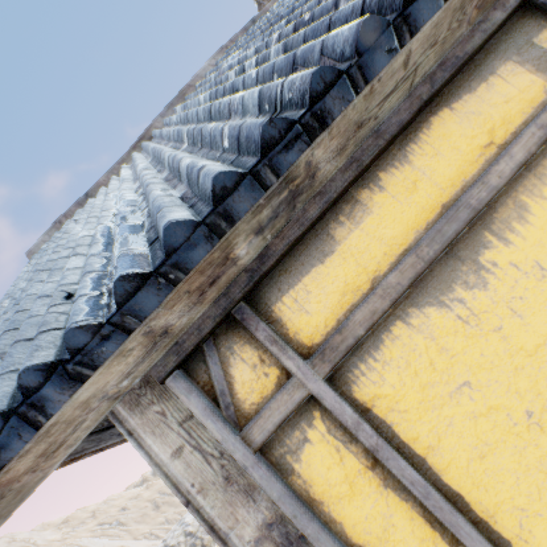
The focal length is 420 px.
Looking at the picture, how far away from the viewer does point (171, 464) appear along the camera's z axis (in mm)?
1675

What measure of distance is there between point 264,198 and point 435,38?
2.59 ft

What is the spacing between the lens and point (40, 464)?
143 centimetres

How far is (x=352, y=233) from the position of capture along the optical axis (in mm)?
1708

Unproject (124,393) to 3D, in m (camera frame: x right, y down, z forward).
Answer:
(-0.54, 0.44, 1.56)

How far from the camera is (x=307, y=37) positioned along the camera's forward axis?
1761mm

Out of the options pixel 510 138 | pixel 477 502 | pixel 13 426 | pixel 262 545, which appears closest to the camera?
pixel 13 426

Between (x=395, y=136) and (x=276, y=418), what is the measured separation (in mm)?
1212

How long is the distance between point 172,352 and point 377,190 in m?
1.06

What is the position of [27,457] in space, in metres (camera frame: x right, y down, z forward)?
(-0.75, 0.56, 1.31)

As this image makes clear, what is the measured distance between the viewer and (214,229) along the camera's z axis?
119cm

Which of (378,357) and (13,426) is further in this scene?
(378,357)

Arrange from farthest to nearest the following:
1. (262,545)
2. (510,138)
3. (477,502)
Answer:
(510,138) > (262,545) > (477,502)

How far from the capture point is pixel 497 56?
1729 mm

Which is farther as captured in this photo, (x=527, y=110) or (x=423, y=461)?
(x=527, y=110)

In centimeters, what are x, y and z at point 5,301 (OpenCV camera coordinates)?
(-206, 23, 340)

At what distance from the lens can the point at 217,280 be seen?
146cm

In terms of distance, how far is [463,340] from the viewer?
155 cm

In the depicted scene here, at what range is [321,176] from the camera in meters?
1.50

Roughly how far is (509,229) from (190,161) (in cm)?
123

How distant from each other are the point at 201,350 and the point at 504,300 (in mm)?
1199

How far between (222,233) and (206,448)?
0.93 metres

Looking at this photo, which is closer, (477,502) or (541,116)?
(477,502)
